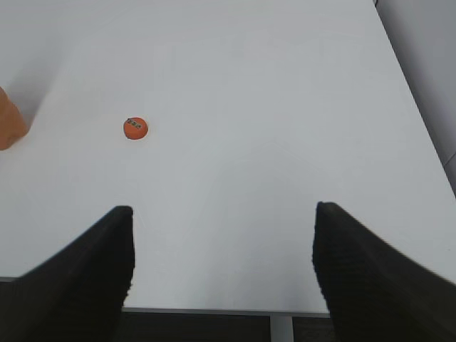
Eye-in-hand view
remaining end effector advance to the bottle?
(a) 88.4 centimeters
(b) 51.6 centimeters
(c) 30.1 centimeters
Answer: (c) 30.1 centimeters
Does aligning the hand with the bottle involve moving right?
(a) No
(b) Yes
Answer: (a) No
